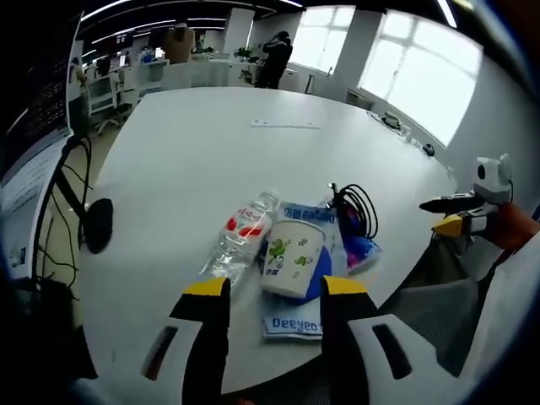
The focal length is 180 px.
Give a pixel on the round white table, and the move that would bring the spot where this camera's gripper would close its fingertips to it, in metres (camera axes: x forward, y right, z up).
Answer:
(186,160), offset (0.222, -0.193, 0.138)

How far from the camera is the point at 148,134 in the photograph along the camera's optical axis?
1.284ft

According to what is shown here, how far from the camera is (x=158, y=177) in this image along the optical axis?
0.30 m

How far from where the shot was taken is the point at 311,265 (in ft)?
0.60

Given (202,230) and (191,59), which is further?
(191,59)

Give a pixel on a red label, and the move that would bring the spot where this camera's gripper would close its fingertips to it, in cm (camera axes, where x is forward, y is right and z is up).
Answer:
[251, 230], offset (8.3, -2.7, 1.5)

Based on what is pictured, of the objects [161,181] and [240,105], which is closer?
[161,181]

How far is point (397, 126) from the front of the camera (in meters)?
1.34

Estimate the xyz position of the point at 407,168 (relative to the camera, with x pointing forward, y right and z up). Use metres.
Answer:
(0.652, 0.607, 0.152)

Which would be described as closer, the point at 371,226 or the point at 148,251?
the point at 148,251

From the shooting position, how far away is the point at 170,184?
0.29 m

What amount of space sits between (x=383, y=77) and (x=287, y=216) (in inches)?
116.70

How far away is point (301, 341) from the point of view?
0.17 metres

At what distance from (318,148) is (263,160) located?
0.663 feet

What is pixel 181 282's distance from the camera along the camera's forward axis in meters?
0.19

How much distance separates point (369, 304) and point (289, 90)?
3.76 meters

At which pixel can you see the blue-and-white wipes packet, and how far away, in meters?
[297, 312], 0.190 meters

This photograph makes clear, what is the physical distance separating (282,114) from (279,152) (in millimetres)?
315

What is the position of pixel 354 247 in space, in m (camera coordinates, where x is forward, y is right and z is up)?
(0.264, 0.129, -0.076)

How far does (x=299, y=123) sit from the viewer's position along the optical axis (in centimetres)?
62.4
